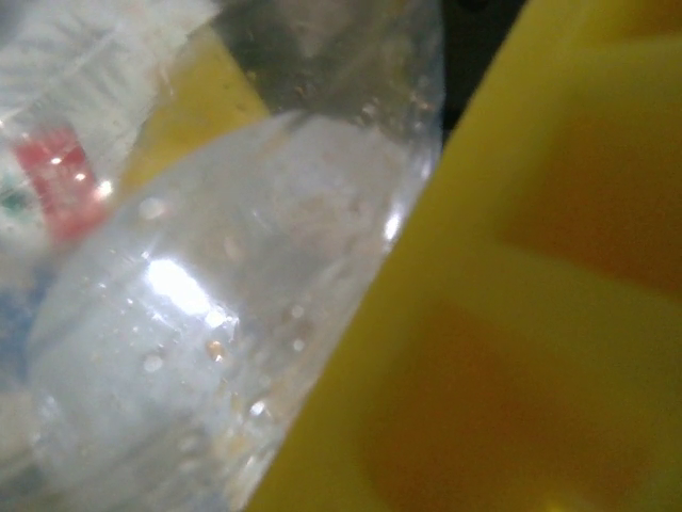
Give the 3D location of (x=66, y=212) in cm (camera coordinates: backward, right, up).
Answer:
(-27.6, -18.7, 2.9)

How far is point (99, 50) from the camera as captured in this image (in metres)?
0.381

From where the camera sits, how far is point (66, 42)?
37.2 cm

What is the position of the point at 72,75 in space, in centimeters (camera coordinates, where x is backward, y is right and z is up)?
(-36.1, -23.9, 15.9)

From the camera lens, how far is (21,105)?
0.332 m

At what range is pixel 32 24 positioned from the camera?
0.367 metres

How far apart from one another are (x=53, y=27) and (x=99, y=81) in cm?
7.0

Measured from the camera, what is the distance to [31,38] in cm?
36.1

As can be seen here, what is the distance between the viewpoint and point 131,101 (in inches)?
14.59

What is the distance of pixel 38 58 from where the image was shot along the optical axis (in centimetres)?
35.6

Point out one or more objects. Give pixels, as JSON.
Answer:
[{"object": "clear bottle", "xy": [213, 320]}]

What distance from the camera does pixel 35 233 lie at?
0.864 ft
